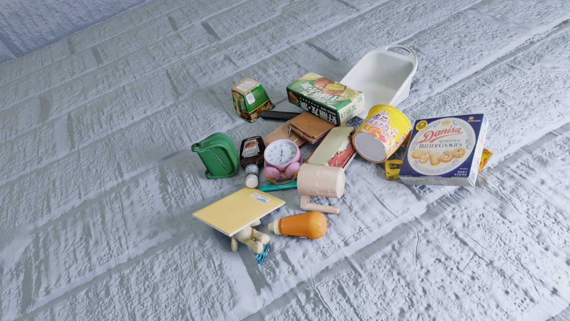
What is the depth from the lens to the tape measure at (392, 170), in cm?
108.5
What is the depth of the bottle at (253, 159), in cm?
123.0
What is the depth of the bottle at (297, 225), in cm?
101.2
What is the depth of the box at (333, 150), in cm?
114.0
